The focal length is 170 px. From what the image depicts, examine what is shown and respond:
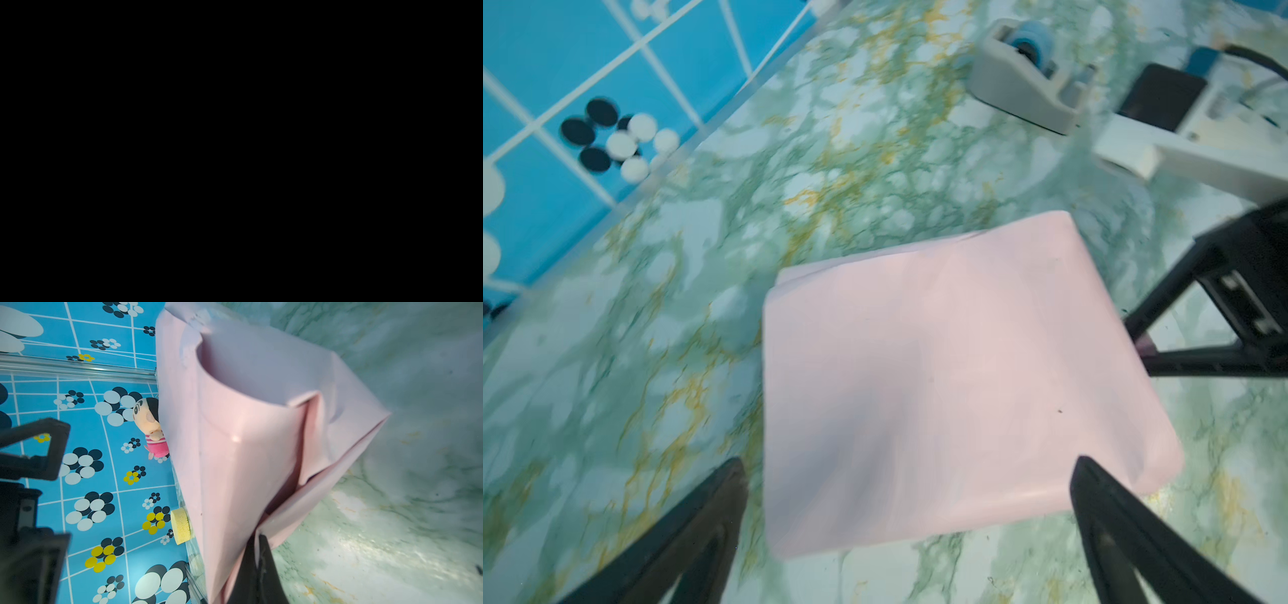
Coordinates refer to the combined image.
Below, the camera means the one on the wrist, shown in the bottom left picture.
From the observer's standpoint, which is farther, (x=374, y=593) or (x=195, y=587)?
(x=195, y=587)

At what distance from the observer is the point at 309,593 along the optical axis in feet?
0.495

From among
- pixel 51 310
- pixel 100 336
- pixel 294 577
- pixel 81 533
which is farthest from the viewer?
pixel 81 533

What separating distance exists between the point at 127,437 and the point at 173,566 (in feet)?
1.618

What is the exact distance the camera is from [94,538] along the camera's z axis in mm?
546

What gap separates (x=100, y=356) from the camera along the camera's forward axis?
535 millimetres

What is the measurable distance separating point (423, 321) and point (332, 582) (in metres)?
0.162

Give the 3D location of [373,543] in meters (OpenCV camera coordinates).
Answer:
(0.076, 0.055, 0.105)

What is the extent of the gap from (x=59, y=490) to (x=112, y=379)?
37.5 centimetres

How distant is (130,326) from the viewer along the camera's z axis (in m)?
0.460

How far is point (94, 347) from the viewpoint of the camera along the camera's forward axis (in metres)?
0.500

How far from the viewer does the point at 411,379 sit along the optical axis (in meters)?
0.084

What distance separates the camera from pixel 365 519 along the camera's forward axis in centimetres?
10.7

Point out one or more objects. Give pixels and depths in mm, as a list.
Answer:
- yellow sponge (180, 525): 504 mm

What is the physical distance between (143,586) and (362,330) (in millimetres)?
856

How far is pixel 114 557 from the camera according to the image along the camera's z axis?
1.857 feet

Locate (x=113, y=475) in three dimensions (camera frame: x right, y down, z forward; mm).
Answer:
(-484, 84, 591)

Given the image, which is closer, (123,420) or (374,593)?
(374,593)
